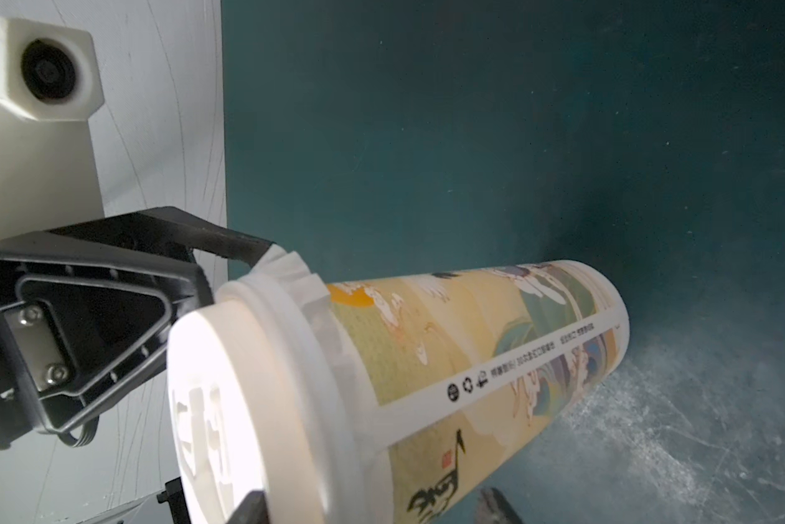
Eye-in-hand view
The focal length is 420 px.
The end effector points straight at the cup after shifting 0.1 centimeters left and 2.5 centimeters up.
Counting only the direction the gripper points, the cup is ahead of the jaw tips by 1.0 centimeters.
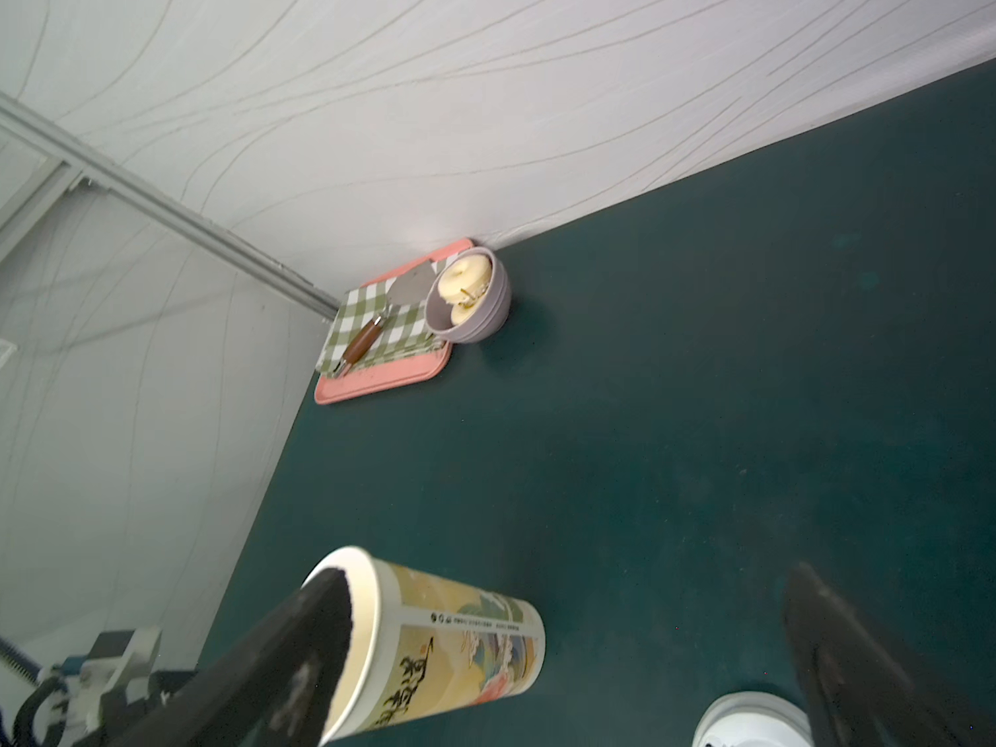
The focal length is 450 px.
The end effector points straight at the cup at <446, 649> after shifting 6.5 centimeters left and 18.9 centimeters down.
Counting only the direction the gripper points, the cup at <446, 649> is ahead of the jaw tips by 10.4 centimeters.
